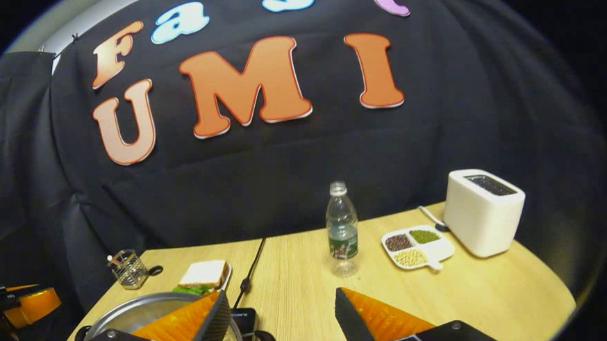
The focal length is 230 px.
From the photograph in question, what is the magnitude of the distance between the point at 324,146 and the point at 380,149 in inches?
7.21

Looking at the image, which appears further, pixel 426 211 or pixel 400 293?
pixel 426 211

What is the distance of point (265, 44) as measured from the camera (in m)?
0.562

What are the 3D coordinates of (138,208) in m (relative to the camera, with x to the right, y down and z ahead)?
(-0.601, 0.139, 0.638)

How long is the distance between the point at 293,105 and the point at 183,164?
39.3cm

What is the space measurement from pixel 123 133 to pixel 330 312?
85.8cm

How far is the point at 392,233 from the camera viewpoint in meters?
0.523

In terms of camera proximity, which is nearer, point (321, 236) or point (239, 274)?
point (239, 274)

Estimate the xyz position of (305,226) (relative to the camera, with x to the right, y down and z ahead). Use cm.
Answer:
(1.1, 21.1, 72.4)

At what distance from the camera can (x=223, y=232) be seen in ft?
2.305

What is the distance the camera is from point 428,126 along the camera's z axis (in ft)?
2.222

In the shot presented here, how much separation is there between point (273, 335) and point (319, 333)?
8.1 centimetres

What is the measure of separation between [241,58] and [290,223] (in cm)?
61.9

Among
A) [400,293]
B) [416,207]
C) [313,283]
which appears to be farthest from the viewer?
[416,207]

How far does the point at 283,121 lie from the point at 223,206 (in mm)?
358

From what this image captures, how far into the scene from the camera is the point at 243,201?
0.680 m

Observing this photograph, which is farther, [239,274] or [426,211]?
[426,211]

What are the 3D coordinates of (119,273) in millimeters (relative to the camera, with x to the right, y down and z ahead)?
(-468, 286, 360)

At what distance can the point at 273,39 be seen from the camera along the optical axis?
0.561 m

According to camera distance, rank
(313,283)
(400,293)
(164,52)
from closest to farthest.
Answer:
(400,293), (313,283), (164,52)

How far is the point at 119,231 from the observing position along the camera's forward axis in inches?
26.93

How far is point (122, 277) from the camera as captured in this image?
14.30 inches

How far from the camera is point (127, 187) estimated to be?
0.612m
